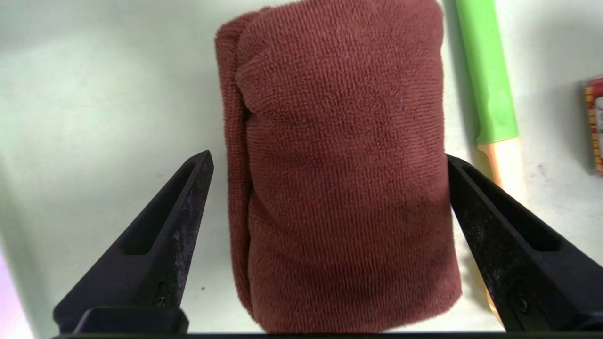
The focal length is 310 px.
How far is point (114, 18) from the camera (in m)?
0.145
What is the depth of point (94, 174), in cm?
15.6
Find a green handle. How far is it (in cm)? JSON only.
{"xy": [488, 79], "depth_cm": 13.1}
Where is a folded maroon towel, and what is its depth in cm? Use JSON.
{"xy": [339, 165], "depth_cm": 9.0}
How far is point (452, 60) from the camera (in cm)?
14.3
